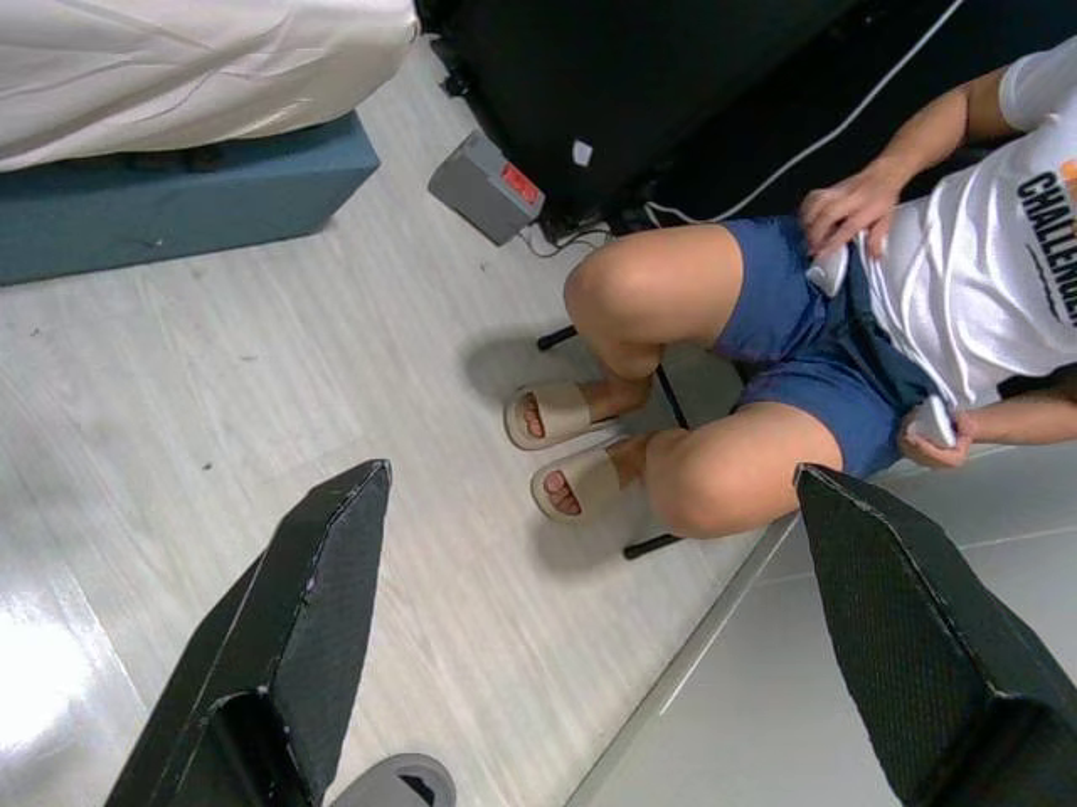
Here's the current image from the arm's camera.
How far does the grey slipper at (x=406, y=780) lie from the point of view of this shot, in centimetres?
80.7 centimetres from the camera.
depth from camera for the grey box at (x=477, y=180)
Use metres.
About 1.151 metres from the camera.
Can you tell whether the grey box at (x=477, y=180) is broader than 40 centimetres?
no
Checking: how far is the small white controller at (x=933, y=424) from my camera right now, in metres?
About 0.822 metres from the camera.
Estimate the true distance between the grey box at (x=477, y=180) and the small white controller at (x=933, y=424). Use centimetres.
I get 77.9 centimetres.
